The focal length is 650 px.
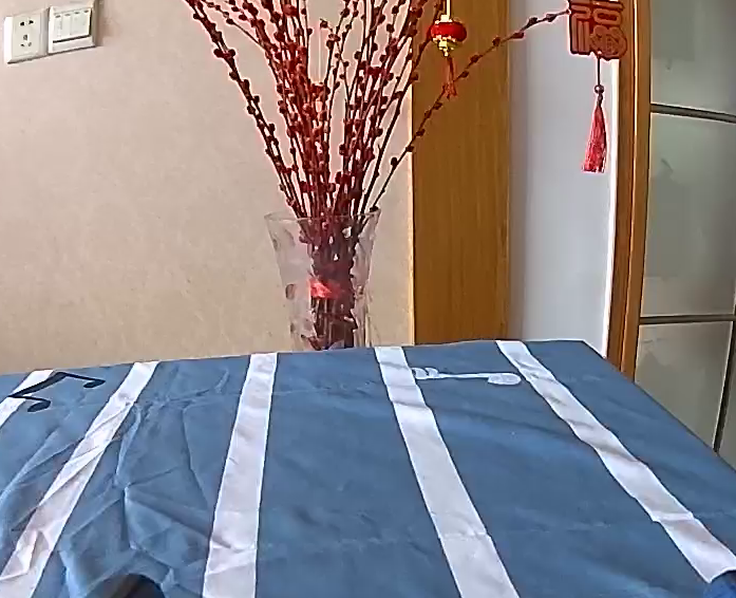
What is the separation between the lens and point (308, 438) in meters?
0.483

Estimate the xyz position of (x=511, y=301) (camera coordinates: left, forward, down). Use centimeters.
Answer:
(-25.0, 111.8, 0.2)

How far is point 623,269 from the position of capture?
1.097 meters

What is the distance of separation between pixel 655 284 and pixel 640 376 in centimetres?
23.7

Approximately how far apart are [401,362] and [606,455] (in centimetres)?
25.9

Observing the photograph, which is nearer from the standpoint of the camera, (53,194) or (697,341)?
(53,194)

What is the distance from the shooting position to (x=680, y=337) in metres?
1.492

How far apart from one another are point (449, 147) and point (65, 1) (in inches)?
27.62

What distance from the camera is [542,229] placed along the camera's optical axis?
3.581ft

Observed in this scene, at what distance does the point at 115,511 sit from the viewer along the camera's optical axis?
15.13 inches

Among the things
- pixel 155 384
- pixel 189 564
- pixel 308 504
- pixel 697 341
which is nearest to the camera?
pixel 189 564

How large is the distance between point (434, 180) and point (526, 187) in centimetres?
16.3

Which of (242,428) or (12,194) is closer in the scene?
(242,428)

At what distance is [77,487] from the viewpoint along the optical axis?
0.416 m

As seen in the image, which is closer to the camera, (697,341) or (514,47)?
(514,47)

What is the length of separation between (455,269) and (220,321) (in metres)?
0.405

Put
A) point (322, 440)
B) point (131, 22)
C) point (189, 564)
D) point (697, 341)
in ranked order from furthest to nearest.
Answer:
point (697, 341) > point (131, 22) > point (322, 440) > point (189, 564)

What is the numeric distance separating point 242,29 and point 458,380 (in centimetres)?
69.1

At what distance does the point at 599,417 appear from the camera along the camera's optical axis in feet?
1.643

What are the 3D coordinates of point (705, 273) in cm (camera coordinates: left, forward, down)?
(-82.9, 145.6, -8.7)

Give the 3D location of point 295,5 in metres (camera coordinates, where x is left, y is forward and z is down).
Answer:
(0.079, 0.611, -0.299)

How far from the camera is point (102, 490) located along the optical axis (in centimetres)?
41.1

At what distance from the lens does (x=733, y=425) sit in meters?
1.569
